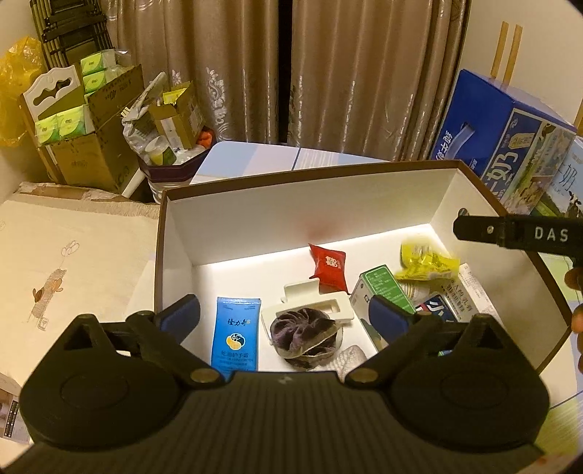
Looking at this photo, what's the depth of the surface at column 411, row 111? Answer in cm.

113.5cm.

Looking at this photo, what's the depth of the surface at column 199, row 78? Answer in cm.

126.3cm.

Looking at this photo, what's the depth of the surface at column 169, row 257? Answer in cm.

20.3cm.

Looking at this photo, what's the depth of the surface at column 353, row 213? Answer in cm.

30.3cm.

